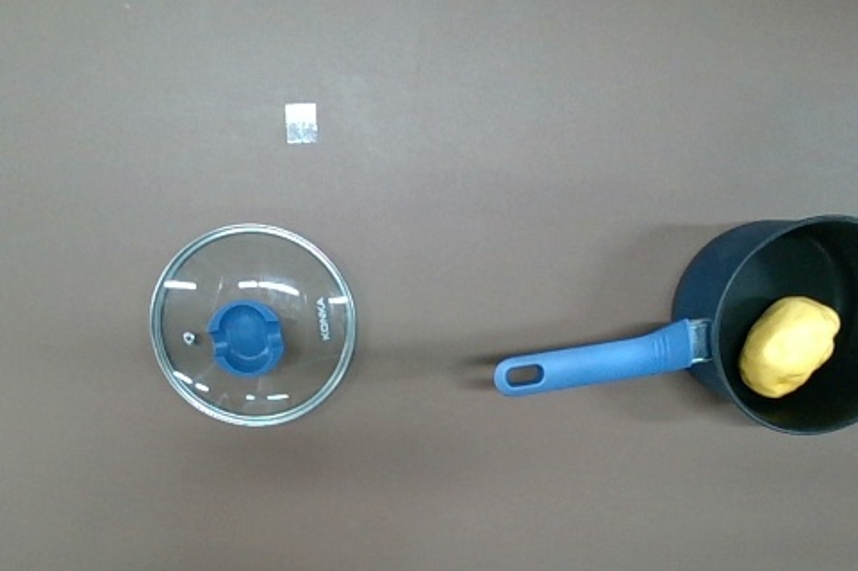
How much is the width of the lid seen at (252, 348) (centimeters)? 17.1 centimeters
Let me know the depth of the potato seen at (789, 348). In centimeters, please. 54.7 centimeters
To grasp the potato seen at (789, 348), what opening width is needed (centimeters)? 6.0 centimeters
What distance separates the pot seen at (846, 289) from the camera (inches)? 22.7 inches
